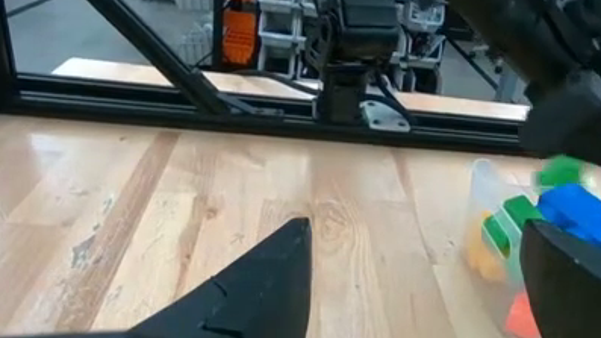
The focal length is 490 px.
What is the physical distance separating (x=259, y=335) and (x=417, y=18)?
6.748 ft

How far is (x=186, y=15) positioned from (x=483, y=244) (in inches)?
105.84

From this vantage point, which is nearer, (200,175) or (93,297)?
(93,297)

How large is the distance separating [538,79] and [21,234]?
38.9cm

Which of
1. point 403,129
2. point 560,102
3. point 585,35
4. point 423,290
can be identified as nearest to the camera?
point 560,102

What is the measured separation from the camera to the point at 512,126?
2.015 feet

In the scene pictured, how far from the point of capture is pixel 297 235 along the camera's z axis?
9.6cm

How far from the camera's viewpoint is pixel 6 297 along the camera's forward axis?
33.7 cm

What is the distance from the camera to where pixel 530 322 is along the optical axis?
309mm

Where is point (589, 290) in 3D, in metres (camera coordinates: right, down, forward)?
(0.047, 0.020, 0.073)

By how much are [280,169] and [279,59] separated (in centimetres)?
169.7

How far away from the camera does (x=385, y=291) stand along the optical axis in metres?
0.362

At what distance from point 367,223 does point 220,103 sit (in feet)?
0.731

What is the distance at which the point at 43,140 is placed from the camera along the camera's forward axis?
50.8 centimetres

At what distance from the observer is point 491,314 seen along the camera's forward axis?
13.53 inches

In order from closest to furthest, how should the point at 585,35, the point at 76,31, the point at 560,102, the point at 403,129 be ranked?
the point at 560,102
the point at 585,35
the point at 403,129
the point at 76,31

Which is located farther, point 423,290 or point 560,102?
point 423,290

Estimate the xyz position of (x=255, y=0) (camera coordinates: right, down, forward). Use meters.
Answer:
(-0.189, -0.726, 2.150)

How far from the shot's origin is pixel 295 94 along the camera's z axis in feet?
2.108

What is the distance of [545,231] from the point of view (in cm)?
9.1

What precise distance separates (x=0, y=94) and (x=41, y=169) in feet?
0.412

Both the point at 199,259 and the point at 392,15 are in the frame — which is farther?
the point at 392,15

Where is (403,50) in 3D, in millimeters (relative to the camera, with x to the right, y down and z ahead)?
(432, -493, 2001)
